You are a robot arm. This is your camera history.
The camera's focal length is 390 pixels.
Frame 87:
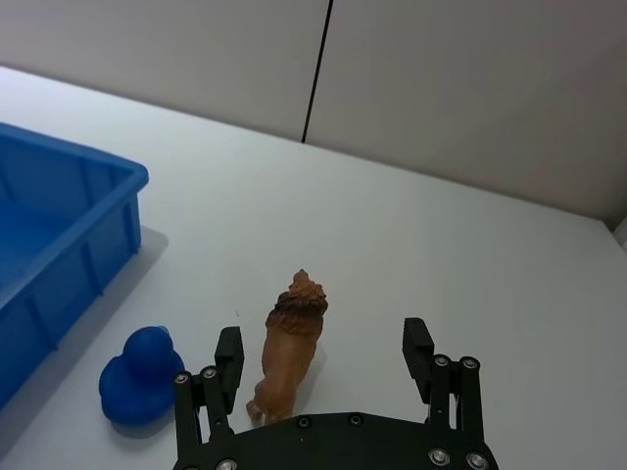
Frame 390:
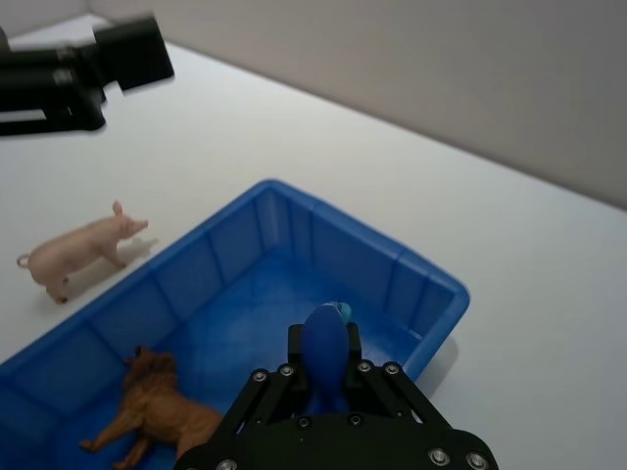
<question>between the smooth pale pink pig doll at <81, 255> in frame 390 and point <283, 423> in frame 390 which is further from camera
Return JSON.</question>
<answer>{"estimate": "smooth pale pink pig doll at <81, 255> in frame 390"}</answer>
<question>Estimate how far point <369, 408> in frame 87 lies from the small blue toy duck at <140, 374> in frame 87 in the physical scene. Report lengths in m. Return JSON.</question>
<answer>{"estimate_m": 0.150}</answer>
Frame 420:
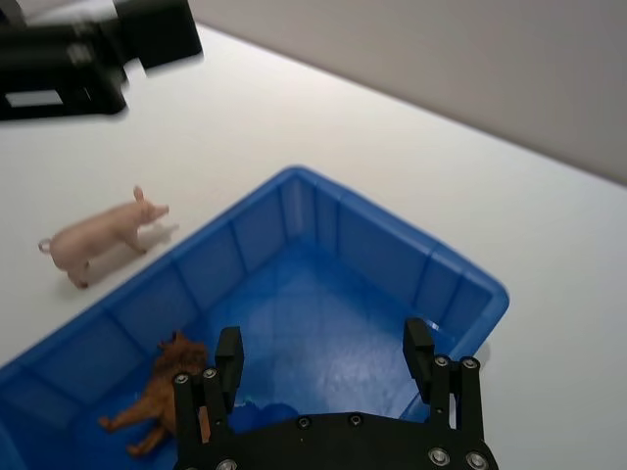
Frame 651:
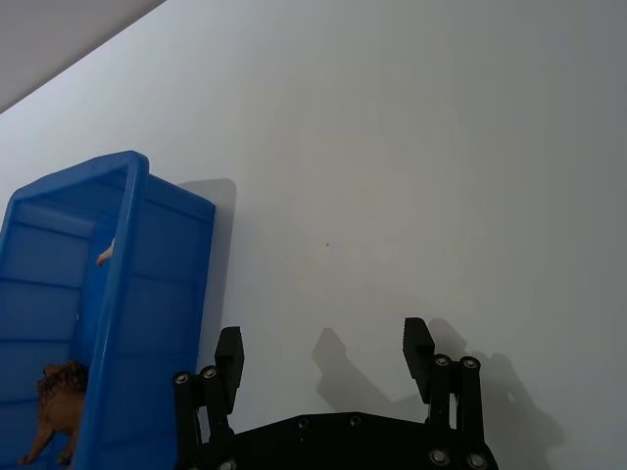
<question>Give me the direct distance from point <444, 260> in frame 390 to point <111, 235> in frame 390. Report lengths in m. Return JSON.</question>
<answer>{"estimate_m": 0.296}</answer>
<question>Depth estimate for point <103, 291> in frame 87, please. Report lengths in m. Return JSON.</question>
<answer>{"estimate_m": 0.283}</answer>
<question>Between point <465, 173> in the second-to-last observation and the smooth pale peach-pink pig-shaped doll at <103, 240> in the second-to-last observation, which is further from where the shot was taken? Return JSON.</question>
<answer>{"estimate": "point <465, 173> in the second-to-last observation"}</answer>
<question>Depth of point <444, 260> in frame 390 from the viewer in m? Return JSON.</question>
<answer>{"estimate_m": 0.353}</answer>
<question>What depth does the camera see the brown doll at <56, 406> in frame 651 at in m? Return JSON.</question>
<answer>{"estimate_m": 0.292}</answer>
